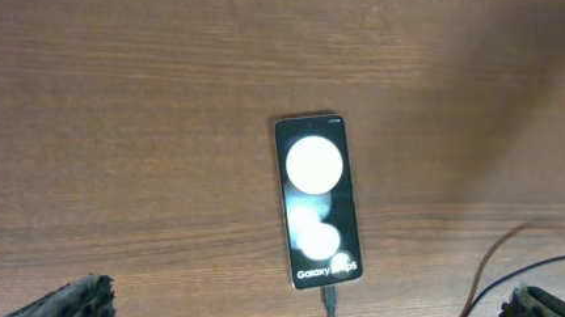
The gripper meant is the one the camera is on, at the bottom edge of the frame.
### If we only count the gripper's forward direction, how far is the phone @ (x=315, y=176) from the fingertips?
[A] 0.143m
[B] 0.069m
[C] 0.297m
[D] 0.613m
C

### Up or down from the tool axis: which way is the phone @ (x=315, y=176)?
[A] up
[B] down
B

